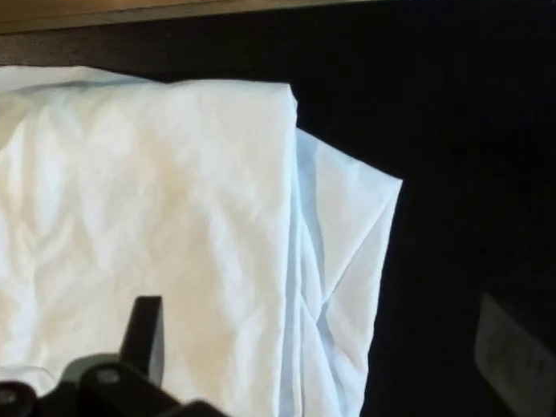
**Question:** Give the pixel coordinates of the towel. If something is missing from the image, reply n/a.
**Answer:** (18, 269)

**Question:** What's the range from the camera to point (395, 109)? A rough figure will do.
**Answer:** roughly 34 cm

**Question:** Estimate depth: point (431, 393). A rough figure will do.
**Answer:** roughly 37 cm

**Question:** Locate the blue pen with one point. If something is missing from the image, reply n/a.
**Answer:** n/a

